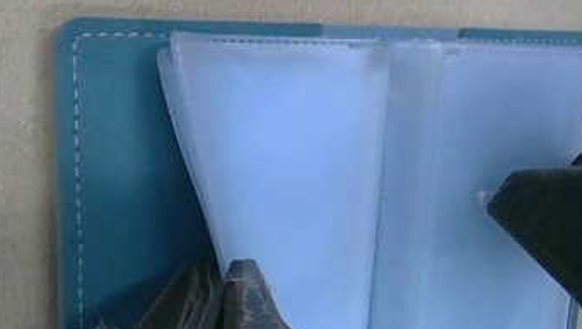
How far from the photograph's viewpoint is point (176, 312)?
0.353 feet

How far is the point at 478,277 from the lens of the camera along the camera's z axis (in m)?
0.19

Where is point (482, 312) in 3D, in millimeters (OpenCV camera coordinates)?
(51, 40, 198)

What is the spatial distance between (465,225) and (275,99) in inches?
2.55

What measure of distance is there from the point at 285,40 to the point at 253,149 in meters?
0.02

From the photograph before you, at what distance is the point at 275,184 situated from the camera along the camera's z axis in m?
0.16

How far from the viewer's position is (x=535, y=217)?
0.16 m

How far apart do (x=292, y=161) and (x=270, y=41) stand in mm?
26

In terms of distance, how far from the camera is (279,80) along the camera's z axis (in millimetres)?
154

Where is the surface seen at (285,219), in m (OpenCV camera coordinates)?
(-0.001, 0.012, 0.161)

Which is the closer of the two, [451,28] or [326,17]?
[326,17]

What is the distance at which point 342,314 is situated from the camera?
0.17m

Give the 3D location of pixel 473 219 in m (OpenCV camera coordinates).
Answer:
(0.046, 0.014, 0.189)

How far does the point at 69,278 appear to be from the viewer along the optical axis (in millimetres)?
143

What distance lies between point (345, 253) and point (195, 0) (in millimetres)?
67

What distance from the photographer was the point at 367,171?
0.17 metres

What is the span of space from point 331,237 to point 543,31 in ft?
0.29

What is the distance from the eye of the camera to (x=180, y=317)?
0.345 feet

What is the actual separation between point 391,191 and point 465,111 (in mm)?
28
